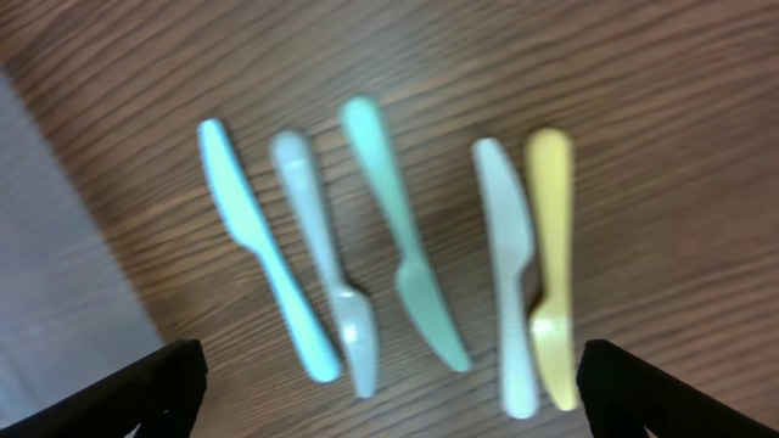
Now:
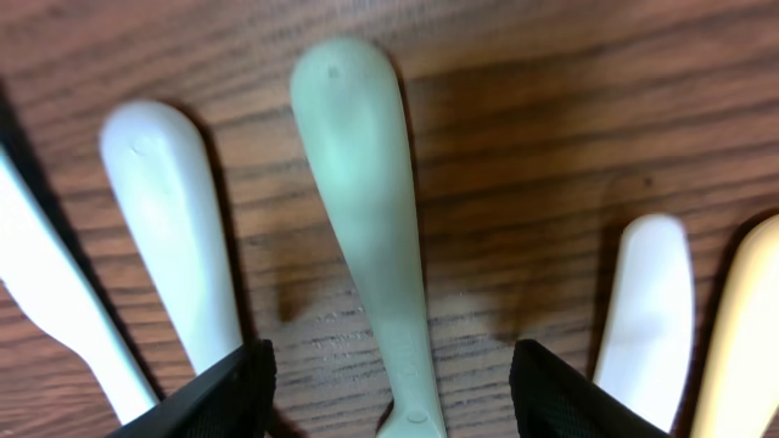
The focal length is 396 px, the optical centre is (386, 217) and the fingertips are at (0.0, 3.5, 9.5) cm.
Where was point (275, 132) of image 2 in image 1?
[336, 134]
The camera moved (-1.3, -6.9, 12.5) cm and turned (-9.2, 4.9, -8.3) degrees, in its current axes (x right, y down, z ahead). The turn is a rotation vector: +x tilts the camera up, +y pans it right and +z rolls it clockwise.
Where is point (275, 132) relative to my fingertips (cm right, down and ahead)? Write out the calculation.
Same point in image 1: (336, 134)
Lens distortion: small
With the camera's turn undone = (336, 134) rotated by (9.2, -4.9, 8.3) degrees = (316, 54)
Disparity in y = 54 − 132 = -78 px
Pixels from centre = 54 − 217 = -163 px
Depth = (focal length × move down − pixels from centre × move ahead) ÷ disparity = (396 × (-6.9) − (-163) × 12.5) ÷ (-78) = (-2732.4 − (-2037.5)) ÷ (-78) = -694.9 ÷ (-78) = 8.9 cm
Right of the camera = (x − centre x) × depth ÷ focal length = (275 − 386) × 8.9 ÷ 396 = -2.5 cm
Down from the camera = (y − centre y) × depth ÷ focal length = (132 − 217) × 8.9 ÷ 396 = -1.9 cm
From the fingertips = (right, down, depth) − fingertips = (-2.5, -1.9, 8.9) − (0.0, 3.5, 9.5) = (-2.5, -5.4, -0.6) cm
Is that point where the fingertips would close? no
